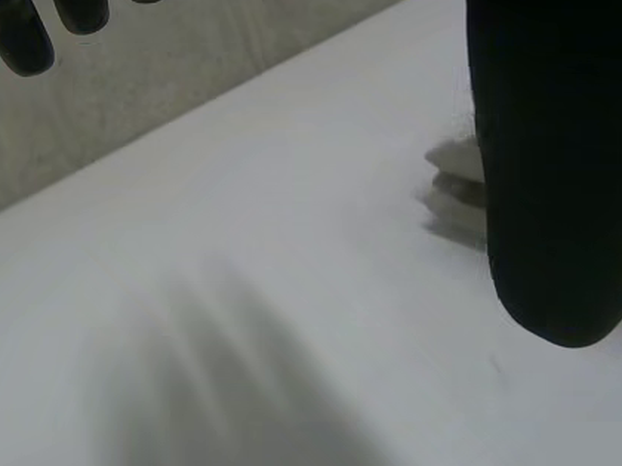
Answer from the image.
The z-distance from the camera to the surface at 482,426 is 20.9 cm.
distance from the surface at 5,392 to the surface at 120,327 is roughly 7.3 cm
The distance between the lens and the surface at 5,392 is 31.9 cm.
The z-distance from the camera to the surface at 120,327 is 33.4 cm.
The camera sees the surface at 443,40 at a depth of 54.4 cm.
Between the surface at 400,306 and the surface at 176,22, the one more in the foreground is the surface at 400,306.
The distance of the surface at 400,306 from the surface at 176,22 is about 47.3 cm.
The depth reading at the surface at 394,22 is 65.5 cm.
